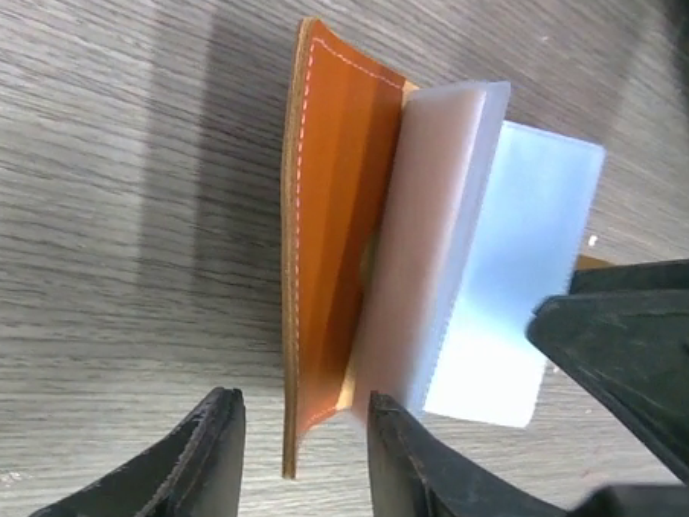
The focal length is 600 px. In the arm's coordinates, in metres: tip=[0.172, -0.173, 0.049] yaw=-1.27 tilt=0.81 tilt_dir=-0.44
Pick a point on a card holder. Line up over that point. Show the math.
Card holder: at (343, 115)
Spot straight below the gripper: (230, 364)
Offset right in the picture ~ 0.013 m
Offset up in the picture ~ 0.069 m
Picture right, in the arm's axes = (cos(yaw), sin(yaw)) = (cos(-1.27), sin(-1.27)) = (0.296, -0.955)
Picture up, in the arm's axes = (-sin(yaw), cos(yaw)) = (0.955, 0.296)
Move = offset right * picture right + offset up * picture up = 0.013 * (0.296, -0.955) + 0.069 * (0.955, 0.296) = (0.070, 0.008) m
Goal = tip + move = (0.172, -0.173) + (0.070, 0.008) = (0.242, -0.165) m
Distance to move = sqrt(0.070**2 + 0.008**2) = 0.070 m
Lined up before the move (within 0.02 m)? 0.070 >= 0.02, so no
